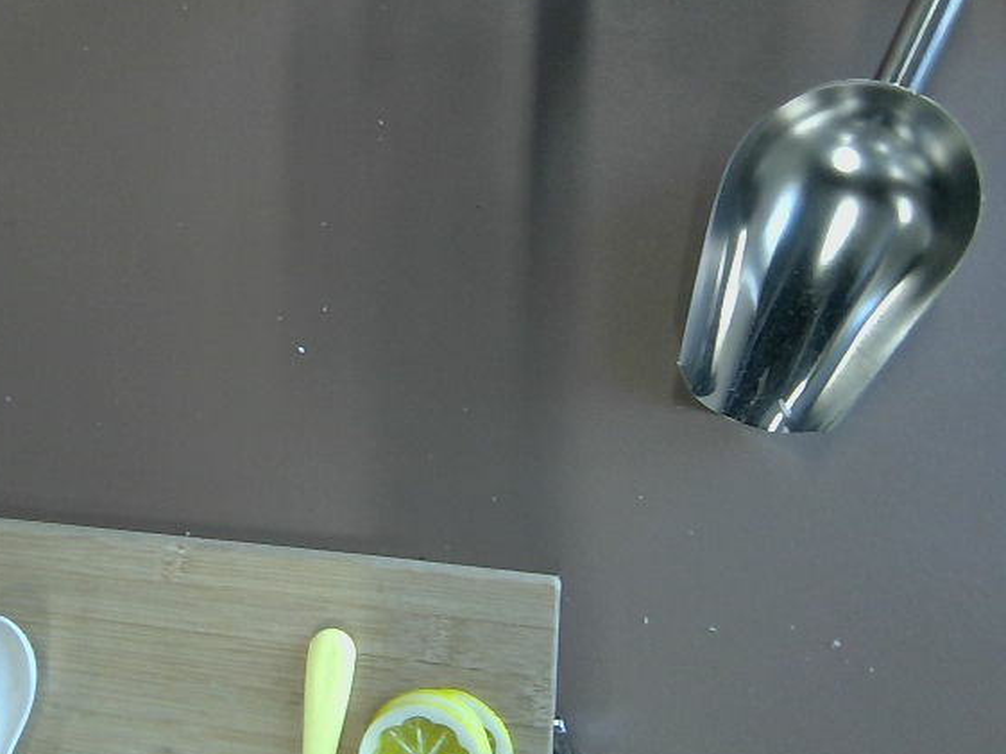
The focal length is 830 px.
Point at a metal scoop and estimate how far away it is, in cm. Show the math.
Location: (845, 212)
Opposite edges: (778, 109), (963, 248)
Apparent span = sqrt((963 - 778)**2 + (248 - 109)**2) = 231 px
Real span ~ 9.0 cm
Distance from the camera = focal length * real span / apparent span = 830 * 9.0 / 231 = 32.3 cm
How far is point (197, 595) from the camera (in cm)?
40.3
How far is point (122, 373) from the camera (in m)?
0.431
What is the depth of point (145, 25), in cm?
43.7
